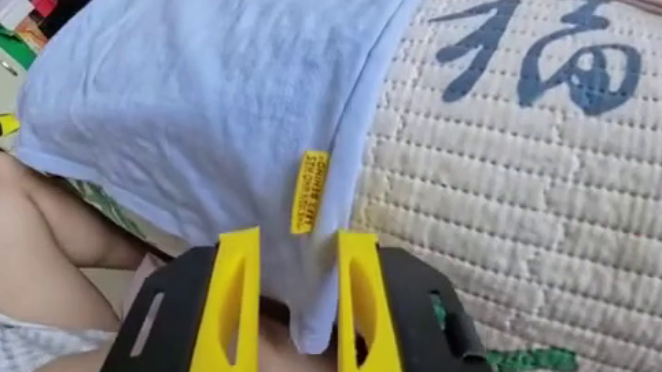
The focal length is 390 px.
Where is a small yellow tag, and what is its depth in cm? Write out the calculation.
Location: (311, 180)
Endpoints: (300, 234), (317, 152)
Size in pixels = sqrt((317 - 300)^2 + (234 - 152)^2) = 84 px
True size ≈ 3.8 cm
Depth = focal length * true size / size in pixels = 390 * 3.8 / 84 = 17.6 cm
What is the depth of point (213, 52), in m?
0.227
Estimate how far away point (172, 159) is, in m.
0.254
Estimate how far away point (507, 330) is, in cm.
15.5
